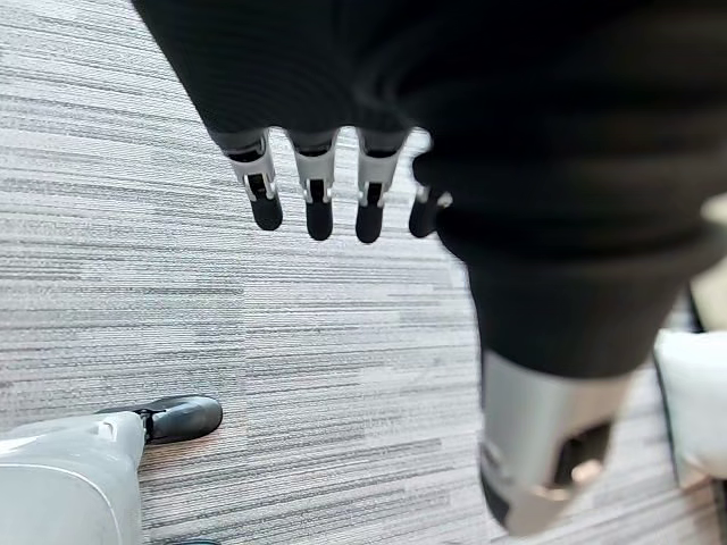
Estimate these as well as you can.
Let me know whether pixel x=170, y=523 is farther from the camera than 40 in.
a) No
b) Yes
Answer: a)
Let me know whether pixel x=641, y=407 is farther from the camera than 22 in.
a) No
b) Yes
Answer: b)
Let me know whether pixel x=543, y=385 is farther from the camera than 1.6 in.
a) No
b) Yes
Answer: b)
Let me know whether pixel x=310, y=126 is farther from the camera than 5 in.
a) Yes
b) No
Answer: b)
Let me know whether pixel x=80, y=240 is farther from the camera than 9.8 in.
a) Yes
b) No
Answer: a)
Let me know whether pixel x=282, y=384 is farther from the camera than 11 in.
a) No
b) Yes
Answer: b)
